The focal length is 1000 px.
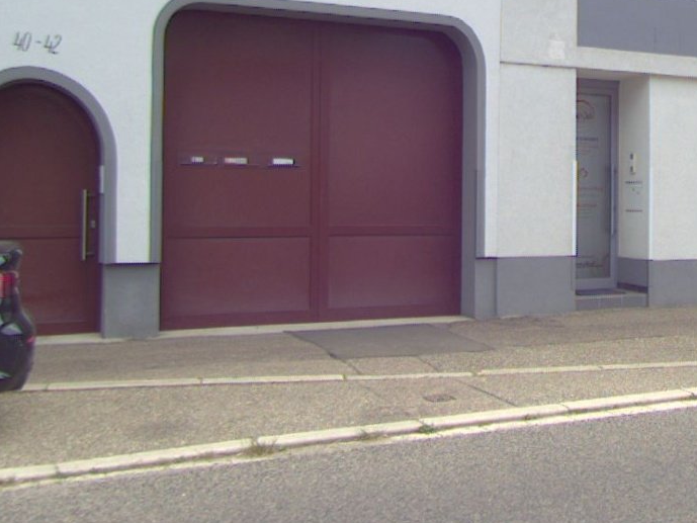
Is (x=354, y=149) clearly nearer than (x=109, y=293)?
No

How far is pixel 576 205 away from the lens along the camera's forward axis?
37.9 feet

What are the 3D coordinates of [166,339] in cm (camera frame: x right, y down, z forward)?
(-151, 63, 899)

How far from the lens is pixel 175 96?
9690 mm

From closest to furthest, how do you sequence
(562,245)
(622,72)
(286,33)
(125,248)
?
(125,248) → (286,33) → (562,245) → (622,72)

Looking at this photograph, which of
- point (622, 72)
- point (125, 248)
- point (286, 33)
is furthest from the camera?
point (622, 72)

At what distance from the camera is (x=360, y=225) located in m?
10.3

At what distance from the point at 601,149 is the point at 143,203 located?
532 centimetres

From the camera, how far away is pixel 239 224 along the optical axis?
9963 millimetres

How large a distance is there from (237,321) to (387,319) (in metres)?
1.46

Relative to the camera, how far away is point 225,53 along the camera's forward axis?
9.83 m

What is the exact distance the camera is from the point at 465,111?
10.3 m

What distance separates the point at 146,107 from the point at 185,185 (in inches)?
34.9

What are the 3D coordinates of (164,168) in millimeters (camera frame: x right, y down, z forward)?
(-1681, -851, 9697)

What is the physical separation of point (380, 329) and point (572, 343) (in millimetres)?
1783

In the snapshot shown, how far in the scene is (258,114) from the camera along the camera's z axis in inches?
390

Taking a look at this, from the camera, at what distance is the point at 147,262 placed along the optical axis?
9408mm

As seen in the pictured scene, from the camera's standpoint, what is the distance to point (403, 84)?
1043 cm

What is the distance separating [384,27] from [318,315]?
2911 millimetres

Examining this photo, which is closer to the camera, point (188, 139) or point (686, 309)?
point (188, 139)

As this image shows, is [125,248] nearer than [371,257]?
Yes

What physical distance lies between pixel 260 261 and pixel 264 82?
5.52 feet

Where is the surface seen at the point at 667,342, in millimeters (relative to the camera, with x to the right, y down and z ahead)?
(2791, 700, 8527)
